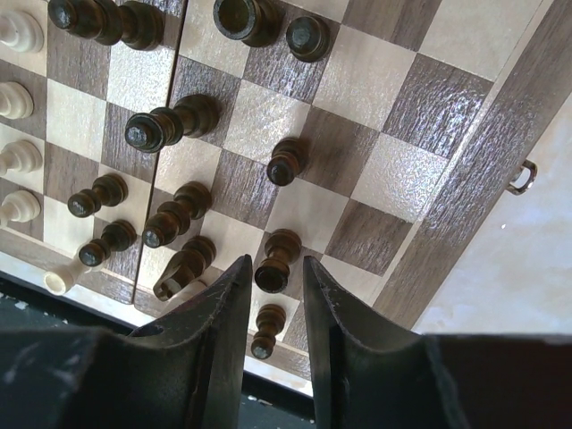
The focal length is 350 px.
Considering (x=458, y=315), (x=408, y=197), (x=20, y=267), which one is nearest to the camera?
(x=408, y=197)

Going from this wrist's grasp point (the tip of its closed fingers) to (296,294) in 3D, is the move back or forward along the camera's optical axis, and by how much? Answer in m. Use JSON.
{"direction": "forward", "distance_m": 0.029}

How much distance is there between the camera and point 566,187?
15.7 centimetres

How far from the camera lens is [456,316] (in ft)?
0.639

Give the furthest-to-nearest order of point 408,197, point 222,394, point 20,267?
point 20,267
point 408,197
point 222,394

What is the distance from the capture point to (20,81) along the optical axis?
160 millimetres

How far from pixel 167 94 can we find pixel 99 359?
0.138 meters

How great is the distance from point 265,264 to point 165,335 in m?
0.073

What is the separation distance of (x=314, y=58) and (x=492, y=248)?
12.9 centimetres

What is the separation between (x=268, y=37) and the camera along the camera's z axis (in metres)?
0.127

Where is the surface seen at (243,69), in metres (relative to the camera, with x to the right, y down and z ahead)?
(-0.017, -0.059, 0.139)

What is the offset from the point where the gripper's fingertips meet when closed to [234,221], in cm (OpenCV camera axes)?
(-2.1, -1.8, 1.9)

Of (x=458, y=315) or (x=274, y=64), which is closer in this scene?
(x=274, y=64)

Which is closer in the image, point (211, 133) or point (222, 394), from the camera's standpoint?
point (222, 394)

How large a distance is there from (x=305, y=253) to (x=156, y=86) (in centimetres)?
9.9

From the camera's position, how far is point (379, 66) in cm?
13.0

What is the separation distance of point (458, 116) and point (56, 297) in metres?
0.292

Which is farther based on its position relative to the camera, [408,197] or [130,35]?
[408,197]

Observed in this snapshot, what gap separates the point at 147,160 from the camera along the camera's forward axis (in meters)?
0.163

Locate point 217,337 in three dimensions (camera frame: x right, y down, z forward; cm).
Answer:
(-1.4, 2.4, 7.0)

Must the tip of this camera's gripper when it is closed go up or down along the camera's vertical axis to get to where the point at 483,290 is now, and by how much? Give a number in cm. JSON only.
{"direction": "down", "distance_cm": 1.9}

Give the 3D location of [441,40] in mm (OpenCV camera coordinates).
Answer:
(55, -63, 123)

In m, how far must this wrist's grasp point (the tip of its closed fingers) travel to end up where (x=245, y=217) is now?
0.030

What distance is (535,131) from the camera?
0.425ft

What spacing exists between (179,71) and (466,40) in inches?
4.33

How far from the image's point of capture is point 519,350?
0.033 metres

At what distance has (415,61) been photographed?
0.127 metres
